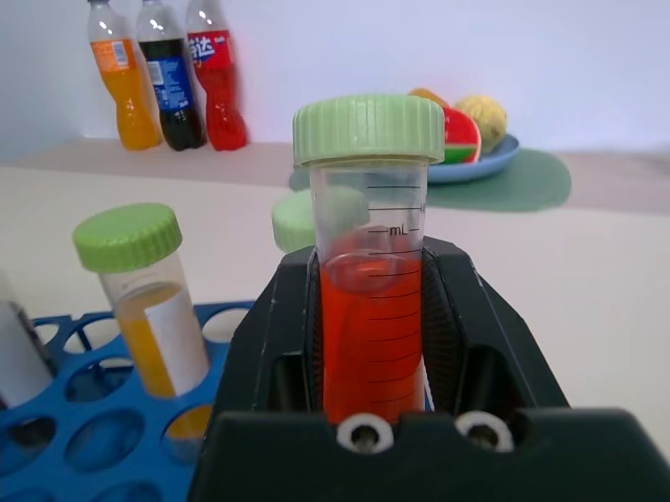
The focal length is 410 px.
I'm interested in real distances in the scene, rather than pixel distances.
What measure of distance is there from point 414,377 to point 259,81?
651 millimetres

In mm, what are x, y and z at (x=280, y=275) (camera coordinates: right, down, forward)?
(-11, 5, 83)

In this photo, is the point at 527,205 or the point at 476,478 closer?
the point at 476,478

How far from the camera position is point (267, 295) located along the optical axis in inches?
3.03

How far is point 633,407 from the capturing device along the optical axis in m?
0.191

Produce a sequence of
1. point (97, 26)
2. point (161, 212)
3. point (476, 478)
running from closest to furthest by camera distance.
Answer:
point (476, 478), point (161, 212), point (97, 26)

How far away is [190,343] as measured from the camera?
0.529 ft

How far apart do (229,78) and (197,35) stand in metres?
0.075

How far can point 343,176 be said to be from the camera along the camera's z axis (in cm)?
8.2

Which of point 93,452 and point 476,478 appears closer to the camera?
point 476,478

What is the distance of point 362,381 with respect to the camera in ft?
0.307

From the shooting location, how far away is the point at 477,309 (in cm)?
7.1

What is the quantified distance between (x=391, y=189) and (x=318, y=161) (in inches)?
0.61

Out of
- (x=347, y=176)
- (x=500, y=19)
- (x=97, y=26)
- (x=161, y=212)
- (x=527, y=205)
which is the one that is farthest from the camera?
(x=97, y=26)

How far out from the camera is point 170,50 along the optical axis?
2.087ft

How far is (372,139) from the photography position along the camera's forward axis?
3.01 inches

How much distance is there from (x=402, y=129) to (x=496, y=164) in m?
0.416

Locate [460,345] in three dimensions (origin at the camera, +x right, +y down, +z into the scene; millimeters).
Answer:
(21, 15, 67)

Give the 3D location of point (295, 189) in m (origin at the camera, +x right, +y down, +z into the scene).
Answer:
(-0.044, -0.073, 0.491)

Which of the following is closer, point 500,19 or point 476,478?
point 476,478

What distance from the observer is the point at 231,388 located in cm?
6.7

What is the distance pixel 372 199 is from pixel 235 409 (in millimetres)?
45

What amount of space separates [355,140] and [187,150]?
2.259 ft
